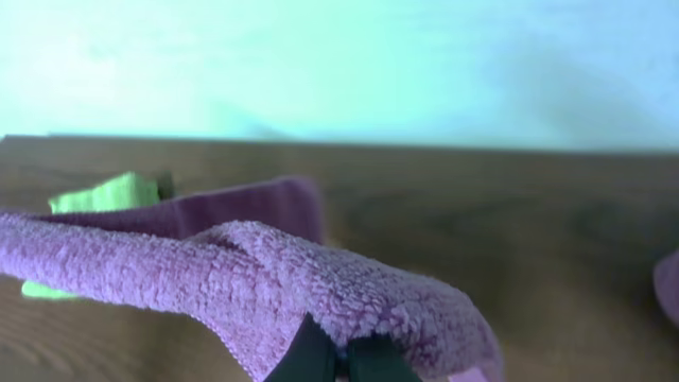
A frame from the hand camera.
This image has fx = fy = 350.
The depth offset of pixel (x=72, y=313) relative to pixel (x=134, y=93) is -0.097 metres.
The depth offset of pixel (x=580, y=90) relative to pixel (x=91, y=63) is -0.168 metres.
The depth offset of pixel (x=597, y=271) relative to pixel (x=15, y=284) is -0.184 metres.
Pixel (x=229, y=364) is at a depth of 0.367 metres.
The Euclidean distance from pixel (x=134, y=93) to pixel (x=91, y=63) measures 0.068 metres.
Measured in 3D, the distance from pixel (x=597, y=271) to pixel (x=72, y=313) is 0.618 metres.
